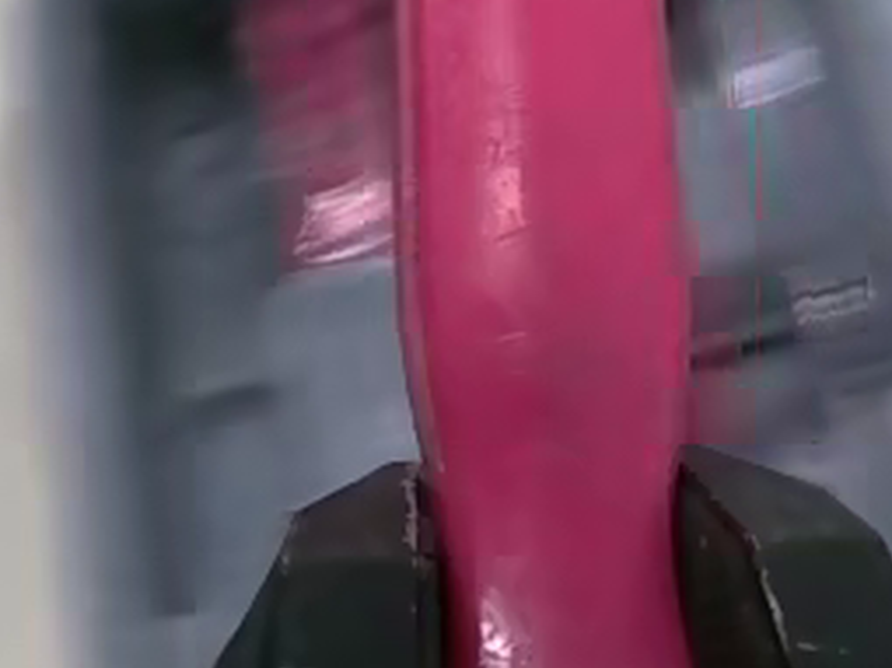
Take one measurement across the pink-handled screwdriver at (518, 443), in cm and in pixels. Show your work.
Real size ≈ 1.7 cm
Endpoints: (425, 449), (680, 435)
Apparent size = √((680 − 425)² + (449 − 435)²) = 255 px
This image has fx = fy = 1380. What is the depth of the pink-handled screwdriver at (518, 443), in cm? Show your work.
Depth = focal length × real size / apparent size = 1380 × 1.7 / 255 = 9.2 cm
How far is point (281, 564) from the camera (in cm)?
8.0
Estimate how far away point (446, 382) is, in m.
0.091
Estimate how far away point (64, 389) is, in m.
0.201
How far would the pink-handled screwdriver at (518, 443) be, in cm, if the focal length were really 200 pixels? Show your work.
Depth = focal length × real size / apparent size = 200 × 1.7 / 255 = 1.3 cm
